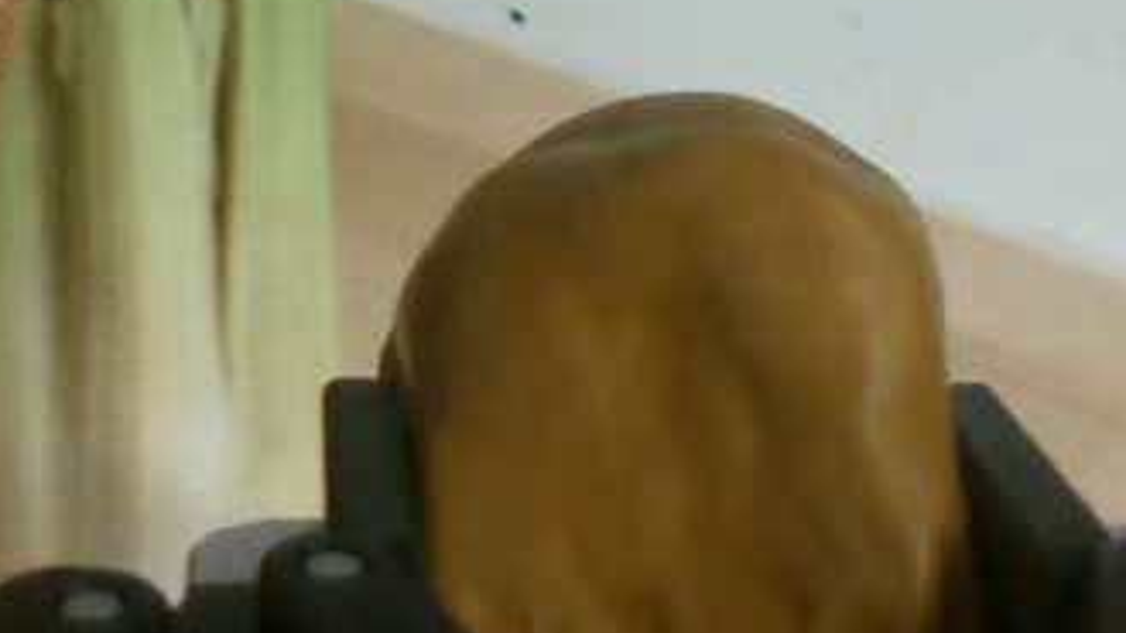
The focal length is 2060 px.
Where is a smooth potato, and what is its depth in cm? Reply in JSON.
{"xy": [689, 439], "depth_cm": 15.6}
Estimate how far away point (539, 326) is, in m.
0.161
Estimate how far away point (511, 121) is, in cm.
37.6
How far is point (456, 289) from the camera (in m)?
0.168
